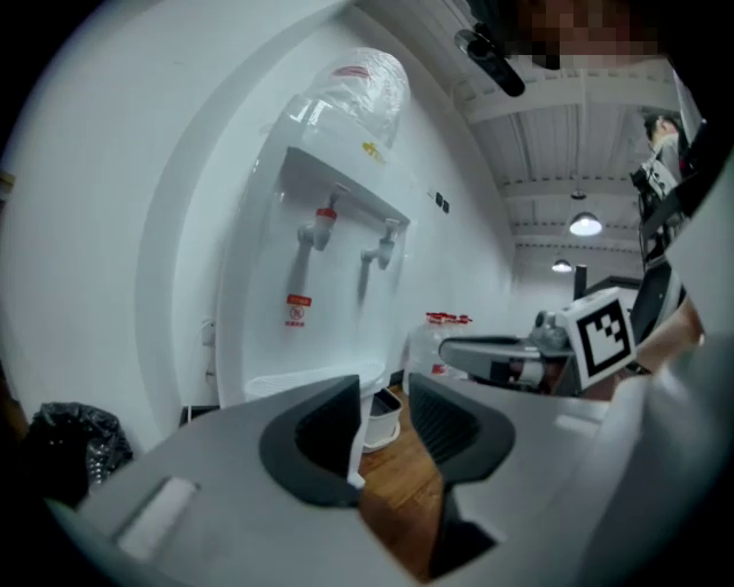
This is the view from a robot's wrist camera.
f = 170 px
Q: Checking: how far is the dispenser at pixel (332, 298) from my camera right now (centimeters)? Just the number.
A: 25.3
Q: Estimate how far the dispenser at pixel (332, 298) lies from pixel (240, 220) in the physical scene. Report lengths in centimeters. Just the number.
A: 15.6
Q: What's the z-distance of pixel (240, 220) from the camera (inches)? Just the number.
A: 5.4
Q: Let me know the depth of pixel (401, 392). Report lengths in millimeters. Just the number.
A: 900
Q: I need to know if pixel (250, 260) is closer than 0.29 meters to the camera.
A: Yes
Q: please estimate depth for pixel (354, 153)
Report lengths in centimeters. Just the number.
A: 20.6
